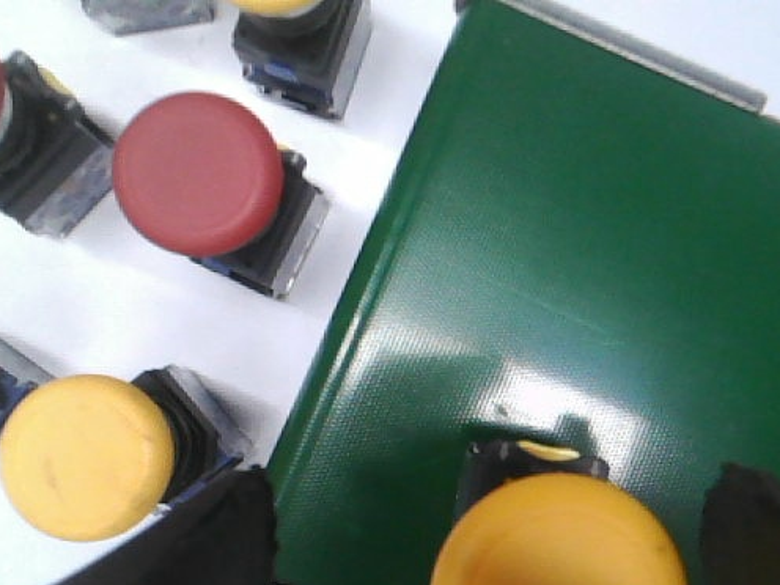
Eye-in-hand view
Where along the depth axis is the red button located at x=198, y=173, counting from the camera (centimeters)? Close to 18 cm.
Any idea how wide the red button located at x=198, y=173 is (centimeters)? 4 cm, roughly.
